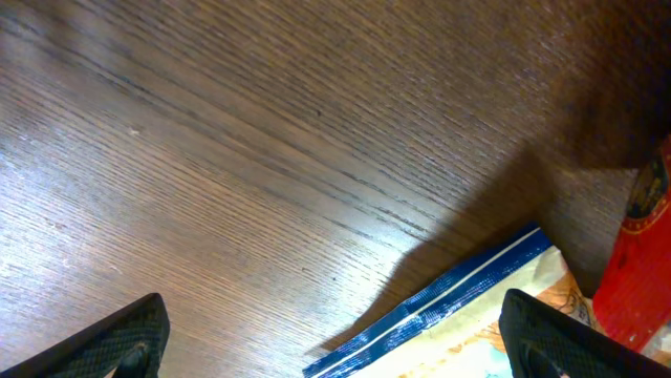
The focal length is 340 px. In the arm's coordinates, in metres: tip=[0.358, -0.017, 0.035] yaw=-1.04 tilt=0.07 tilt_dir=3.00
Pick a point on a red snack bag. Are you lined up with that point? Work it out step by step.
Red snack bag: at (632, 298)
Going straight down, the gripper lands at: (339, 221)
Offset right in the picture ≈ 0.079 m
Offset up in the picture ≈ 0.008 m (measured parallel to the ground, though from here the point appears below the landing spot)
Picture right, in the arm's axes = (cos(yaw), sin(yaw)) = (cos(-1.04), sin(-1.04)) = (0.506, -0.862)
Picture up, in the arm's axes = (-sin(yaw), cos(yaw)) = (0.862, 0.506)
Move = offset right × picture right + offset up × picture up = 0.079 × (0.506, -0.862) + 0.008 × (0.862, 0.506) = (0.047, -0.064) m
New position = tip + move = (0.358, -0.017) + (0.047, -0.064) = (0.405, -0.081) m
Distance to move = √(0.047² + (-0.064)²) = 0.079 m
Lined up (within 0.02 m)? 0.079 ≥ 0.02, so no
